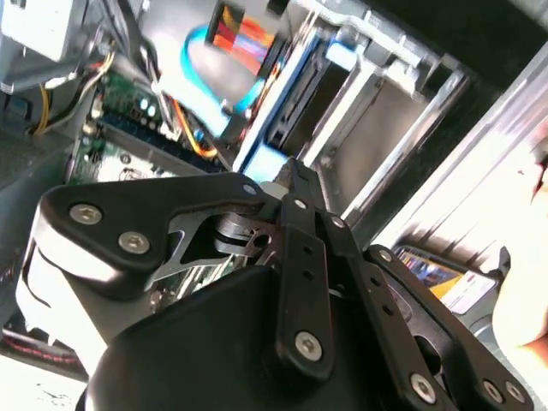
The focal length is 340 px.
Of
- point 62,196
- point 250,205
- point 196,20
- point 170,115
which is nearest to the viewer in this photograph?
point 62,196

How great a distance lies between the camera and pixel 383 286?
94 millimetres

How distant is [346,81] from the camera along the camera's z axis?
19.7cm

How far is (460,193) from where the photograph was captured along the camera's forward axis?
0.401m

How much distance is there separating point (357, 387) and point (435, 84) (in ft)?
0.551

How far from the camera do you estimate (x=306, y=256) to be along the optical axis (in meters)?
0.090

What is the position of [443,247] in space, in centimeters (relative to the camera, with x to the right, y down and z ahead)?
(22.3, 5.8, 44.0)

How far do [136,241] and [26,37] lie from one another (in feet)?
0.579

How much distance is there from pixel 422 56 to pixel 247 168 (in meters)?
0.120

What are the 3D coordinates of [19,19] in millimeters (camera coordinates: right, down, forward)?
(-132, -96, 175)

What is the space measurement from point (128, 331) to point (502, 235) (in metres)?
0.489

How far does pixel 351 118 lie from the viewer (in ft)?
1.164

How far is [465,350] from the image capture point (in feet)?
0.288

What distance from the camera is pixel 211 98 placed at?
0.494 feet

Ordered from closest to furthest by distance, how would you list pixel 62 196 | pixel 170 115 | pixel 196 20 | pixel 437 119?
1. pixel 62 196
2. pixel 437 119
3. pixel 170 115
4. pixel 196 20

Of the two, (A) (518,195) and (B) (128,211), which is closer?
(B) (128,211)

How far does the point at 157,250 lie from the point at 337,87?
16.1 centimetres

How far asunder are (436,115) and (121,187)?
0.172 metres

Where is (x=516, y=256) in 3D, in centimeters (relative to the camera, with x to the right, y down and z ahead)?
(31.3, 6.8, 43.0)

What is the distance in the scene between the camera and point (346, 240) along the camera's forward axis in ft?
0.383

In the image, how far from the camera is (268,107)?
21.3cm

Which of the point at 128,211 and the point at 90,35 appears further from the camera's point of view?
the point at 90,35

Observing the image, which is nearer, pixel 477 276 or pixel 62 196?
pixel 62 196
